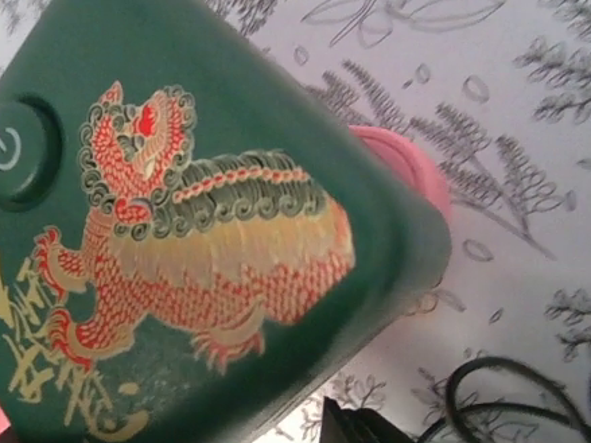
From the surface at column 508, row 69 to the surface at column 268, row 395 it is 11 centimetres.
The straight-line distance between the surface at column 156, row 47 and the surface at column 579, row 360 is 10 centimetres.
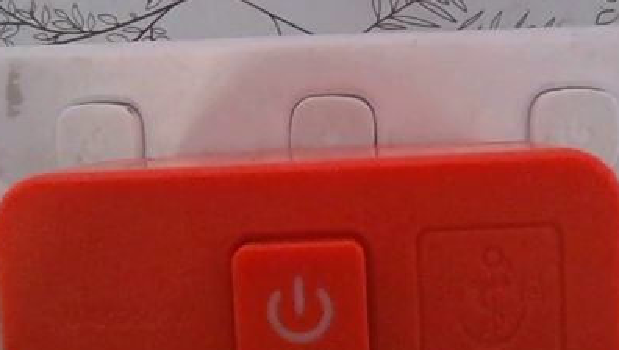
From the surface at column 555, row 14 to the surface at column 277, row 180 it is 10 centimetres.
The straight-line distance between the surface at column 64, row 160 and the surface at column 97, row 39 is 4 centimetres.
